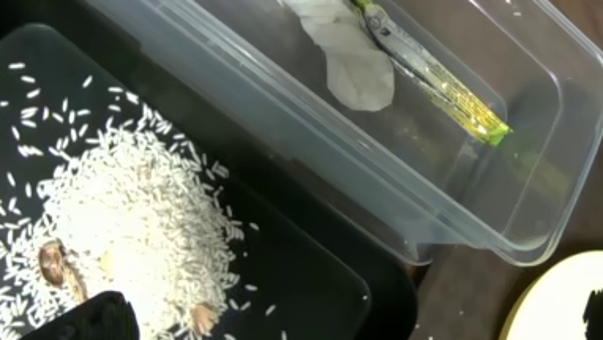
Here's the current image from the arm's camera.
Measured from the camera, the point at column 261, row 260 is 298mm away.
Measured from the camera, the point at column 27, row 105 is 276mm away.
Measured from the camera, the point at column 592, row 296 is 348mm away.
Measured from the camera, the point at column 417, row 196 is 231mm away.
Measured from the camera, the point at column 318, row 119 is 217mm away.
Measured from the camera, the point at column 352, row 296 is 310mm away.
